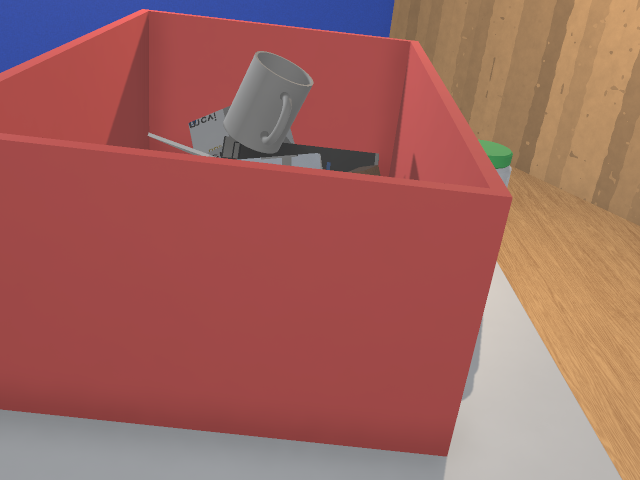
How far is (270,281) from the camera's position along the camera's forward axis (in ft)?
1.501

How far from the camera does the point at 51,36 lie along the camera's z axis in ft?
11.947

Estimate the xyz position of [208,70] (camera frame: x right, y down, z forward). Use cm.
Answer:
(-16.4, -25.0, 98.1)

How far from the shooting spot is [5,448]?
0.480m

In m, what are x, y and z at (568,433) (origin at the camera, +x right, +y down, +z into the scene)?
(0.209, 0.163, 0.561)

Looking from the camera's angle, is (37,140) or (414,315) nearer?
(37,140)

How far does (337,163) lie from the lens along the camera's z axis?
33.45 inches

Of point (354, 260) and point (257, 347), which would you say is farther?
point (257, 347)

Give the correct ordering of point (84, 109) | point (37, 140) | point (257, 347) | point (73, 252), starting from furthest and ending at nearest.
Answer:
point (84, 109)
point (257, 347)
point (73, 252)
point (37, 140)

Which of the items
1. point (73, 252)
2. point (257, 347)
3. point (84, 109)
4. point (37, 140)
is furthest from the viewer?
point (84, 109)

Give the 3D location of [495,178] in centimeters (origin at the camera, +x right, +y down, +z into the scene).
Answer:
(12.0, -4.2, 45.5)

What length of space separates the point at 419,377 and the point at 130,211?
236mm

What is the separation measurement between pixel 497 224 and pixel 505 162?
1.106 ft

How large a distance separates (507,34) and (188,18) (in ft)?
10.896

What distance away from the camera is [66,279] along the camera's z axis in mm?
462

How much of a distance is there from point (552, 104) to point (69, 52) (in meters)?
3.430

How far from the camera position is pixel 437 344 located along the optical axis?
476 millimetres

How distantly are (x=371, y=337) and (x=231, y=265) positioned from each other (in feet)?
0.368

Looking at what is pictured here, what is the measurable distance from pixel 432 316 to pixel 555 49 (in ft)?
11.632

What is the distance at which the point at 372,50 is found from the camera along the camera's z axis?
3.153ft

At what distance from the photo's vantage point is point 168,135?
40.41 inches

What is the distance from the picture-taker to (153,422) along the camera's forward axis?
1.691ft

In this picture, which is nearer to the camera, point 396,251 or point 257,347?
point 396,251
